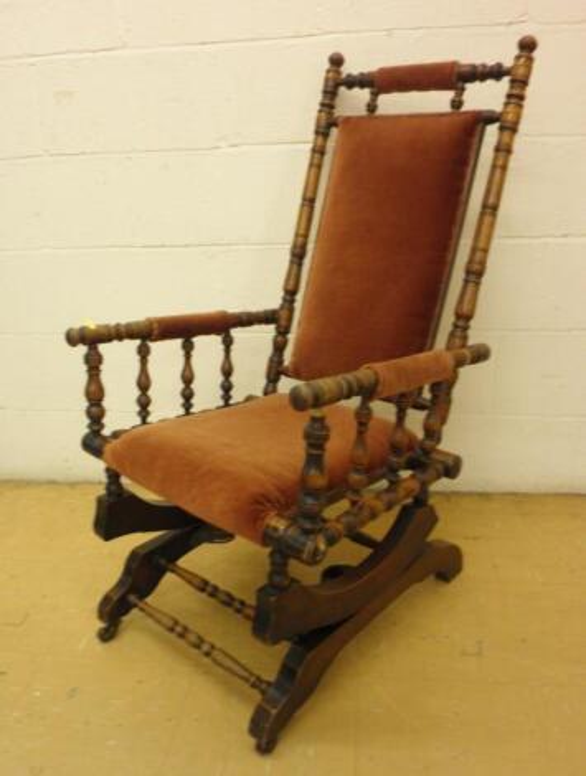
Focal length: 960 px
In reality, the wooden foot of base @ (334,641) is 0.05 metres wide.
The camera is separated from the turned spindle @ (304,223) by 1.82 metres.
